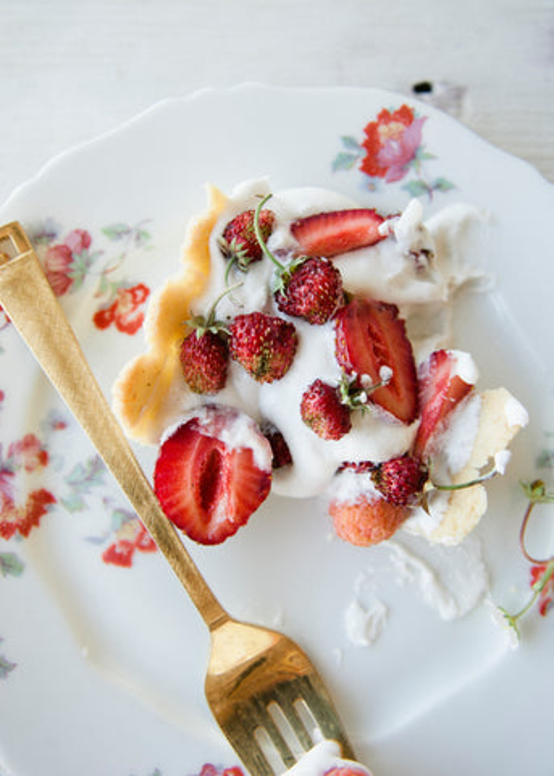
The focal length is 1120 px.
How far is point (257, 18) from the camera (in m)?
0.356
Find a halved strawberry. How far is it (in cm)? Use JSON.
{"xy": [214, 474], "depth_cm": 30.7}
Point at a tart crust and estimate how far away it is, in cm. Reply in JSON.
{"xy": [165, 332], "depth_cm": 30.9}
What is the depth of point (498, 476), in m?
0.334
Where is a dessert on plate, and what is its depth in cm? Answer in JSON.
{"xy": [317, 371], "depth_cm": 30.6}
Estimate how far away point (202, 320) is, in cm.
30.6
